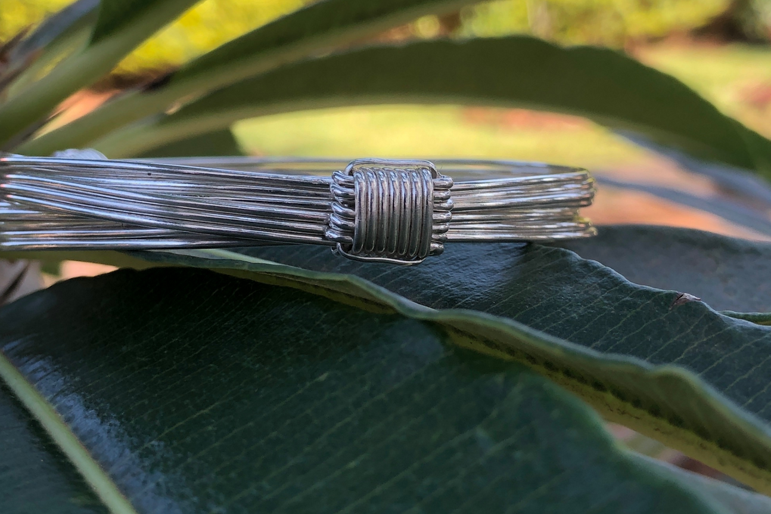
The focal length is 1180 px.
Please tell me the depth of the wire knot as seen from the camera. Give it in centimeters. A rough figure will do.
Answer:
13 cm.
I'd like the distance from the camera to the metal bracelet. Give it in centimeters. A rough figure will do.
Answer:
13 cm.
